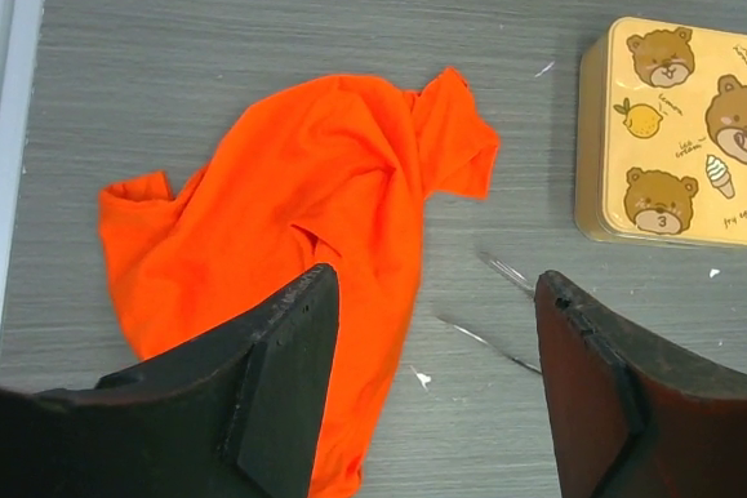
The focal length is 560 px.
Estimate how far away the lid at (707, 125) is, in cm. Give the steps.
Physical size ≈ 18.3 cm
Edge pixels: (701, 243), (712, 30)
Size in the image = √((712 − 701)² + (243 − 30)²) = 213 px
Depth = focal length × physical size / size in the image = 560 × 18.3 / 213 = 48.1 cm
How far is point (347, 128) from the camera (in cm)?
44.9
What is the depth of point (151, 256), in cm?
41.4
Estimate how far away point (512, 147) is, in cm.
49.4
